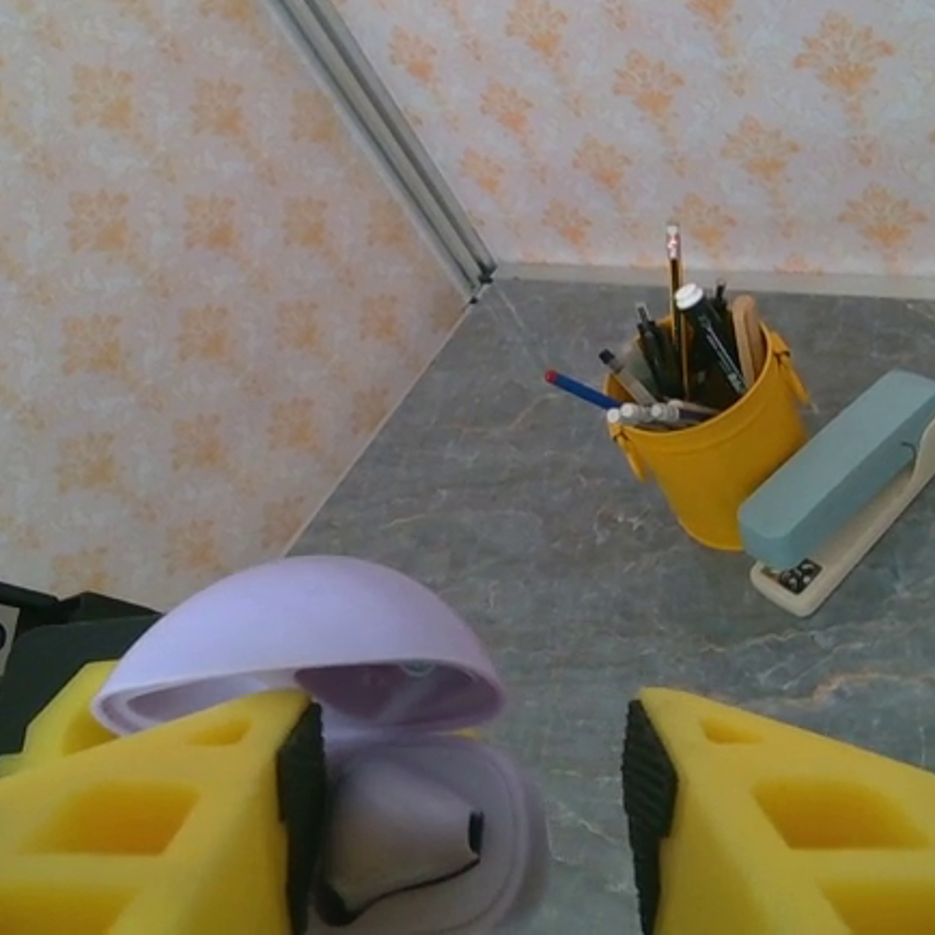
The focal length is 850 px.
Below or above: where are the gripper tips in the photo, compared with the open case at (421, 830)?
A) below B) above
B)
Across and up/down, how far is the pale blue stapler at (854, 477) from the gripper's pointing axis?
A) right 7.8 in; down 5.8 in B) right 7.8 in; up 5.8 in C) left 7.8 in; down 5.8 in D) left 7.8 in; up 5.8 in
A)
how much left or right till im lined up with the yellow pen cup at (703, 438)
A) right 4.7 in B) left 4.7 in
A)
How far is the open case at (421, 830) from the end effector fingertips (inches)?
0.5 in
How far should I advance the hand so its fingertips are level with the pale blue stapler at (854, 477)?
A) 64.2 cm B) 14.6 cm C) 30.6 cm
C)
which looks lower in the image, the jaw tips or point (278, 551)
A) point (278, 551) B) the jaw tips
B)
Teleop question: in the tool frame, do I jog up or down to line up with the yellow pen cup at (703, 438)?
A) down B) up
A)
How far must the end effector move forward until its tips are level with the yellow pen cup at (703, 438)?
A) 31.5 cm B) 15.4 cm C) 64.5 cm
A)
